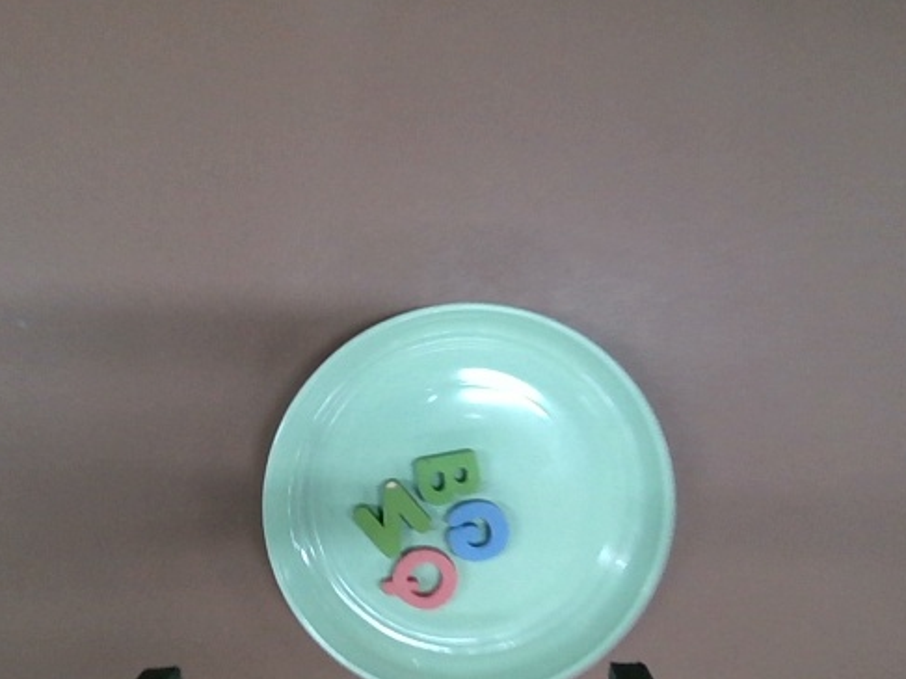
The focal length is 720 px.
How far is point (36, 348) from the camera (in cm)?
35.3
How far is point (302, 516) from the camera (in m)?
0.357
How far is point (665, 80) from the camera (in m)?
0.347
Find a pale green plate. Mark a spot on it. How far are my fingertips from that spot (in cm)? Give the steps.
Where the fingertips would meet: pixel (396, 676), depth ≈ 16.4 cm
Pale green plate: pixel (588, 432), depth ≈ 35.7 cm
Forward = object depth − fingertip depth = 35.7 − 16.4 = 19.3 cm
Right of the fingertips ≈ 8.3 cm
Down from the fingertips ≈ -5.1 cm
Distance = √(forward² + right² + down²) = √(19.3² + 8.3² + (-5.1)²) = 21.6 cm
